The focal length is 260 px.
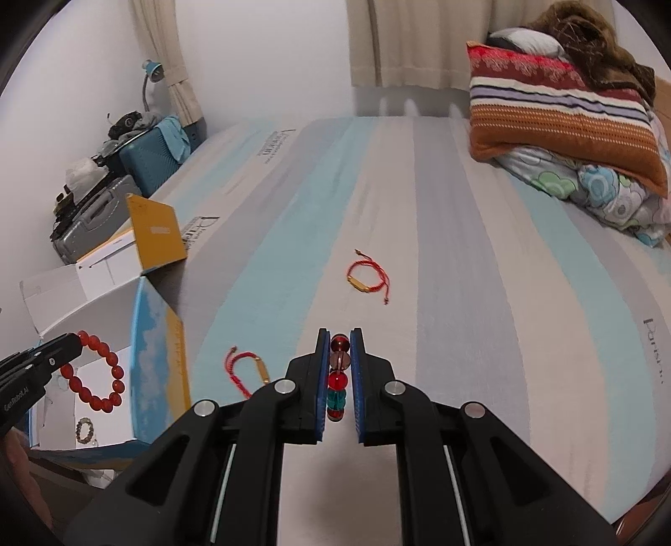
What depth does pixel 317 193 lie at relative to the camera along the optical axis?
2.017 feet

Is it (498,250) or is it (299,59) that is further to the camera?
(299,59)

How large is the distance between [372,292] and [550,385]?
29.7 cm

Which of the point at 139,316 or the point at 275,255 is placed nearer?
the point at 139,316

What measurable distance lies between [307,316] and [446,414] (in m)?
0.306

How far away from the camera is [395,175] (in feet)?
2.109

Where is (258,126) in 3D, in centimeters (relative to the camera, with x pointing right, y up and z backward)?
(-39.2, 69.2, -103.1)

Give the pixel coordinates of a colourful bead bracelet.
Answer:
(337,379)

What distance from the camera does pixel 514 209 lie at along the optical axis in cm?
50.9

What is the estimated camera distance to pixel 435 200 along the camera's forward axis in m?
0.549

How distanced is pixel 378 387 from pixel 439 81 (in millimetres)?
1066

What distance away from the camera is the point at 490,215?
49.6 centimetres

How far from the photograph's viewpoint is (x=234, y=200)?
0.656m

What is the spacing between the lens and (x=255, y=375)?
0.991 feet

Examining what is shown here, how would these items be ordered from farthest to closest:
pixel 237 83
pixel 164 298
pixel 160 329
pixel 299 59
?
pixel 237 83 → pixel 299 59 → pixel 164 298 → pixel 160 329

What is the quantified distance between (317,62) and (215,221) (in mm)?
843

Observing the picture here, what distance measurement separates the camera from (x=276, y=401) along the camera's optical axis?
0.067 m

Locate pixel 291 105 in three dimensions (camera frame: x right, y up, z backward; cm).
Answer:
(-23.6, 78.7, -100.6)
